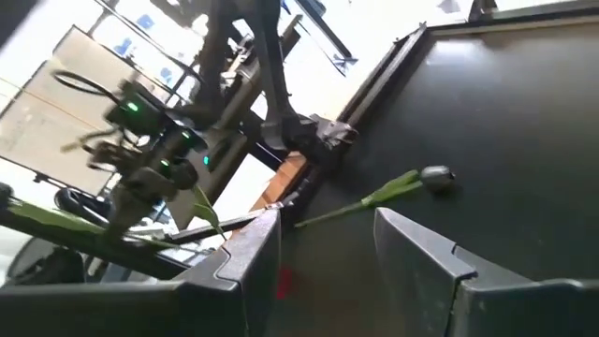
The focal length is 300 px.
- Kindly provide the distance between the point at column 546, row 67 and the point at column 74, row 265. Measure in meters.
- 0.817 meters
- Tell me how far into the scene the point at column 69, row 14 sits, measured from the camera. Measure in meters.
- 2.719 meters
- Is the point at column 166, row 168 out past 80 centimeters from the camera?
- no
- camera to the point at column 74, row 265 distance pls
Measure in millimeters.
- 515 millimeters
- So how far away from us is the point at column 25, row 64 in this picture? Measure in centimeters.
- 263.9 centimeters
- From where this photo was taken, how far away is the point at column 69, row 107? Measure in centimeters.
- 260.7 centimeters
